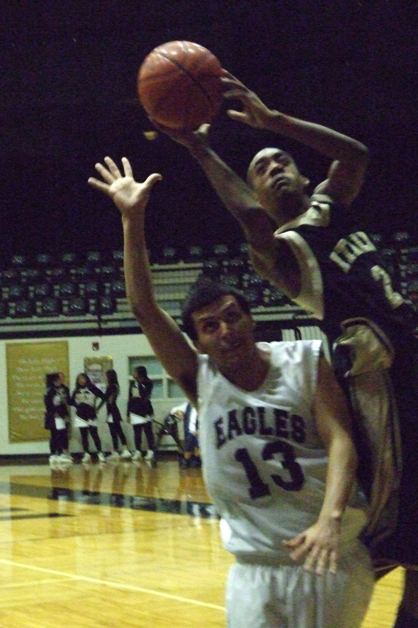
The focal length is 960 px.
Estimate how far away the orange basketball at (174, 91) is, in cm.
304.1
